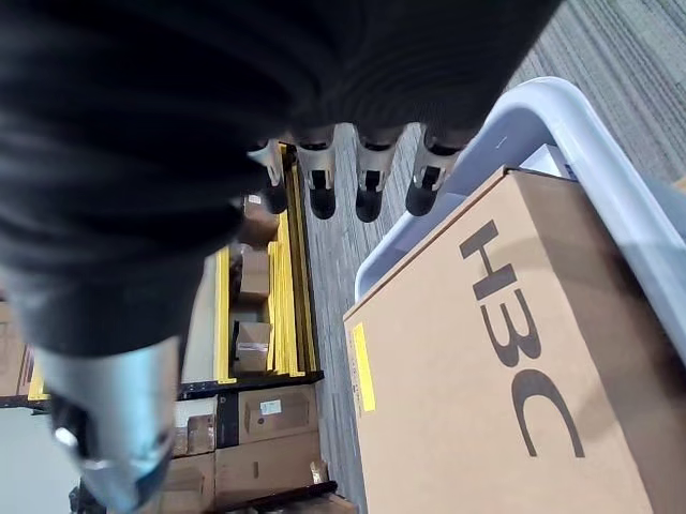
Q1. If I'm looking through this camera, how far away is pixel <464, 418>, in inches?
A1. 9.1in

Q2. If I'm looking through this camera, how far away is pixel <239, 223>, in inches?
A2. 2.6in

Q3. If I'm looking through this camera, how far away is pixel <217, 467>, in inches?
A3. 61.7in

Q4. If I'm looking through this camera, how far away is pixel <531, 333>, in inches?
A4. 7.5in

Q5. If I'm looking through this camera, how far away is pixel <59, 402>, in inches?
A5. 3.0in

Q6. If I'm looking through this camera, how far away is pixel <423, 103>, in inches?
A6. 3.0in

